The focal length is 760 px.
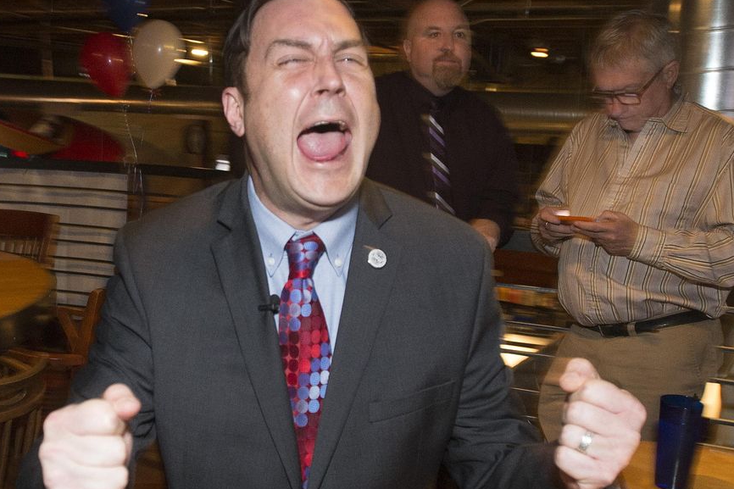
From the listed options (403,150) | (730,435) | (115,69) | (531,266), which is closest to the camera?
(403,150)

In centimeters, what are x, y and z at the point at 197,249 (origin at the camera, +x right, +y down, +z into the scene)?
(-30, 1, 137)

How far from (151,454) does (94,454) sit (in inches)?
149

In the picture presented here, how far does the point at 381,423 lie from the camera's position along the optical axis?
1.25 m

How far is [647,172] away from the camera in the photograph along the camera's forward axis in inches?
99.6

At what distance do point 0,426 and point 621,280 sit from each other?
81.6 inches

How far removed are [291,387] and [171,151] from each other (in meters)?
12.6

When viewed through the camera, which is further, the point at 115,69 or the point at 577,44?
the point at 577,44

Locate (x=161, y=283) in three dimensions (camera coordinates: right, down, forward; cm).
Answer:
(-35, 7, 132)

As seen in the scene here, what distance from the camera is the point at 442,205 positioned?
2.72 metres

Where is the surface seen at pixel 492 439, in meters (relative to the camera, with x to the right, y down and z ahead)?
(0.23, 0.35, 1.36)

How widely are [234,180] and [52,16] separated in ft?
34.1

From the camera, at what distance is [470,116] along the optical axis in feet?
9.38

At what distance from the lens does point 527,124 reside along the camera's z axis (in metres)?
10.4

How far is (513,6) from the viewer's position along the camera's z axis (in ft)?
26.7

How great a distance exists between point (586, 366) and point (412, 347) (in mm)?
374

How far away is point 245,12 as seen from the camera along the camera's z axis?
1.49m

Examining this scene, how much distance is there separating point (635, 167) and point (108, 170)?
17.6 ft

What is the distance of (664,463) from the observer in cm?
141

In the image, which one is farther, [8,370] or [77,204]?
[77,204]

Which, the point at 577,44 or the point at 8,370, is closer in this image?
the point at 8,370

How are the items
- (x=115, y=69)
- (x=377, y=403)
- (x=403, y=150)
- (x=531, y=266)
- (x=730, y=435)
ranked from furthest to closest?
(x=531, y=266) > (x=115, y=69) > (x=730, y=435) > (x=403, y=150) > (x=377, y=403)

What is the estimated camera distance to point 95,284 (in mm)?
7151
